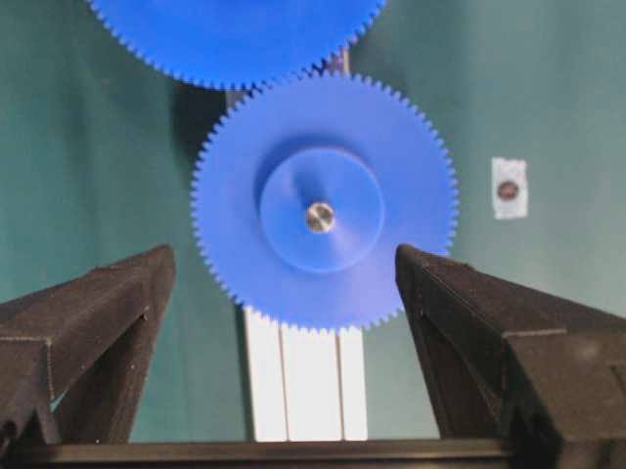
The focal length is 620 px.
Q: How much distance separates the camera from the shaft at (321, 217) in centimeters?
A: The shaft at (321, 217) sits about 25.6 cm away.
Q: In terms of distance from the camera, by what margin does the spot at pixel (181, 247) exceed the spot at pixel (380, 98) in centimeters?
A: Roughly 7.3 cm.
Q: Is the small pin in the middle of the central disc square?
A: No, it's round
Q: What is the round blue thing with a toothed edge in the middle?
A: A gear
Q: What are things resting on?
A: A dull green surface
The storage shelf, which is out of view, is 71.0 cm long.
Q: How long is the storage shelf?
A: The storage shelf is 71.0 cm long.
